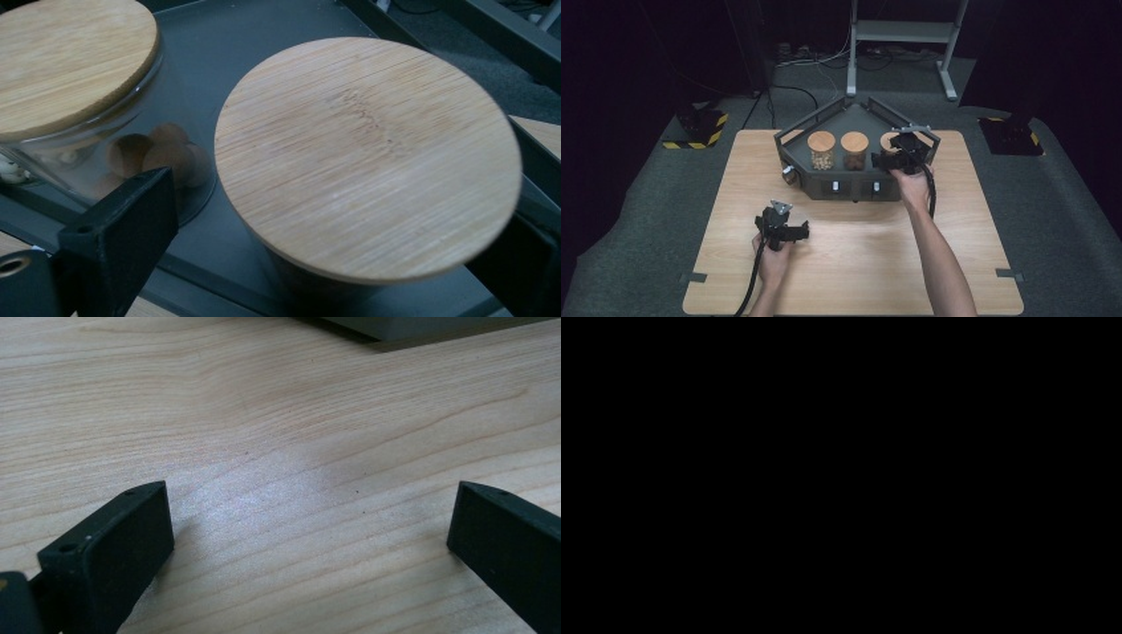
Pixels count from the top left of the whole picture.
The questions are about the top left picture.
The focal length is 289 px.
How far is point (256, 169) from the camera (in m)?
0.06
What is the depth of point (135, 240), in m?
0.07
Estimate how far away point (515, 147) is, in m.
0.06
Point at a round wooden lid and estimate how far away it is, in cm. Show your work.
Pixel: (367, 155)
Opposite edges: (216, 160), (520, 160)
Apparent span = 520 − 216 = 304 px
Real span ≈ 6.5 cm
Depth = focal length × real span ÷ apparent span = 289 × 6.5 ÷ 304 = 6.2 cm
